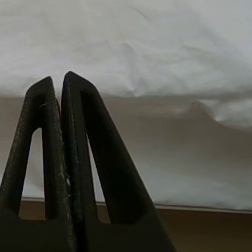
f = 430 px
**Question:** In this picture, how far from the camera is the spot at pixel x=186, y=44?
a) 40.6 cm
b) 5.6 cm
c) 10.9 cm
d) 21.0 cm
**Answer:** a

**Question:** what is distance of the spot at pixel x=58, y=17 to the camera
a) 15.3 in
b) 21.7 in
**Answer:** a

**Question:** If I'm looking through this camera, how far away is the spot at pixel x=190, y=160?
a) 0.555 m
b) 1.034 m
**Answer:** a

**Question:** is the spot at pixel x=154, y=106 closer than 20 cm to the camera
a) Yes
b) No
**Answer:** b

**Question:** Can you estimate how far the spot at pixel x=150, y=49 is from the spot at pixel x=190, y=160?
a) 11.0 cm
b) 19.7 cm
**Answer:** b

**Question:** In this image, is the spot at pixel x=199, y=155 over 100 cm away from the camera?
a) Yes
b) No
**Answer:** b

